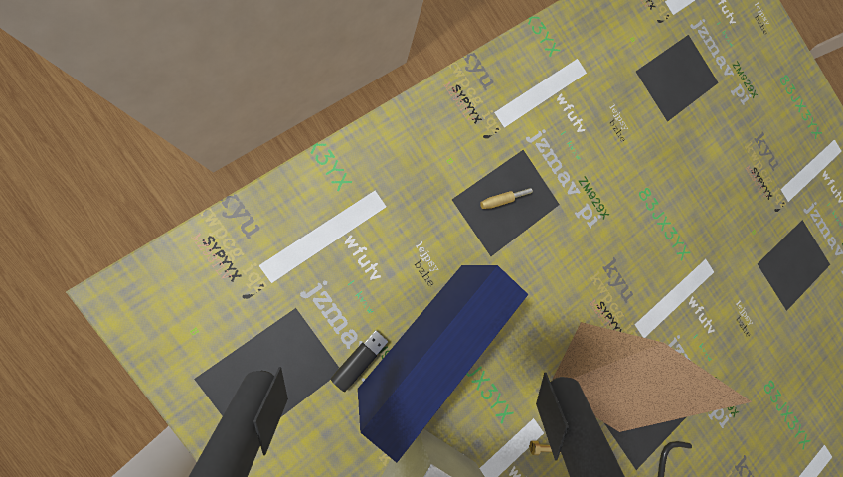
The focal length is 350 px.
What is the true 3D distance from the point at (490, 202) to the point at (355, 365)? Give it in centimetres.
15.3
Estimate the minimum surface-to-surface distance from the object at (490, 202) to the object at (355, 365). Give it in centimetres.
12.1
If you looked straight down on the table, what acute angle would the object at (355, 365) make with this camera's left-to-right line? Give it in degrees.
47
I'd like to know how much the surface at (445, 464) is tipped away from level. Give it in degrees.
90
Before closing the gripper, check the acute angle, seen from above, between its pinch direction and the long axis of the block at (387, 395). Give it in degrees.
50
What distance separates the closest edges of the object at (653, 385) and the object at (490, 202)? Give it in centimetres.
11.3
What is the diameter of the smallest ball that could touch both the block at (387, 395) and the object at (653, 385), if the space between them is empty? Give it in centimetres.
8.5
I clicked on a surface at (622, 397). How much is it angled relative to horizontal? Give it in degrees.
52
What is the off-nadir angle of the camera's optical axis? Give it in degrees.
13
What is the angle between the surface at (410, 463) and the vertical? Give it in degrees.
0
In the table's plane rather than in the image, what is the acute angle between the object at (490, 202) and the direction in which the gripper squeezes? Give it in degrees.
19
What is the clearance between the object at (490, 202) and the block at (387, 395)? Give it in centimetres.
4.7
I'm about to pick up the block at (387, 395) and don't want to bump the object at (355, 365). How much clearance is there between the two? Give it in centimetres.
0.6
